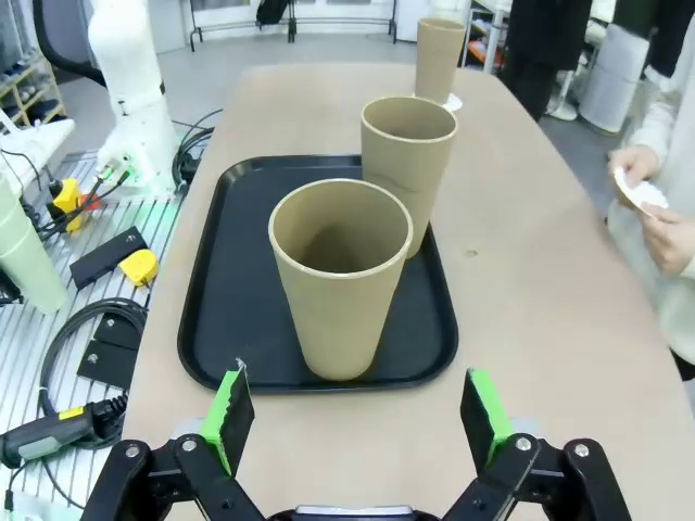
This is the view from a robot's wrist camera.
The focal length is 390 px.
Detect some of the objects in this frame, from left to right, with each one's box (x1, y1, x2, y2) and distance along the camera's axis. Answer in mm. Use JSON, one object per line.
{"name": "black handheld tool", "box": [0, 397, 127, 469], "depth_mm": 355}
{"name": "yellow plastic part", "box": [53, 178, 83, 232], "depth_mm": 613}
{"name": "yellow plastic part", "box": [59, 407, 84, 421], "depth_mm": 389}
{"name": "yellow plastic part", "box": [118, 249, 159, 287], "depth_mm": 573}
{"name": "black tray", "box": [178, 156, 458, 393], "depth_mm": 383}
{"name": "beige plastic cup", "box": [268, 179, 413, 381], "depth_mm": 300}
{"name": "beige plastic cup", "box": [362, 97, 458, 258], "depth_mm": 296}
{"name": "white saucer", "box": [412, 93, 463, 113], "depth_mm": 690}
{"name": "beige plastic cup", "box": [415, 17, 465, 104], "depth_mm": 572}
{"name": "white trash bin", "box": [579, 24, 649, 134], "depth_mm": 2252}
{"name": "white saucer", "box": [614, 168, 669, 217], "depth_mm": 410}

